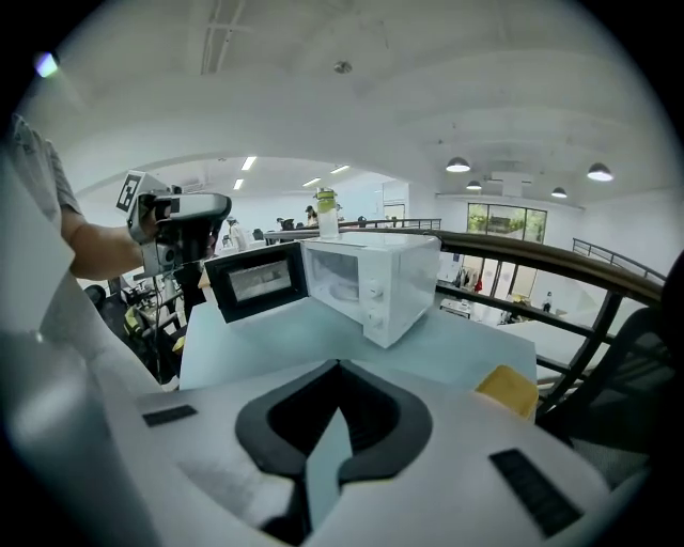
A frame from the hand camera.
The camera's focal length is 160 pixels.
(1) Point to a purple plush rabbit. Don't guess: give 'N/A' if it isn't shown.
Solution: N/A
(2) The spot at x=250, y=187 is how far from the spot at x=306, y=309 (feet)? No need to be exact.
Solution: They're about 21 ft apart.
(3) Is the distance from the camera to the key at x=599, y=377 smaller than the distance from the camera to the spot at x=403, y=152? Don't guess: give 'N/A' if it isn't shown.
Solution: N/A
(4) depth from camera for the spot at x=445, y=307
Give it in feet. No need to be exact.
Solution: Its depth is about 18 ft.
(5) Is the microwave at x=375, y=279 less than 0.5 ft from the camera? Don't guess: give 'N/A' if it isn't shown.
Solution: No.
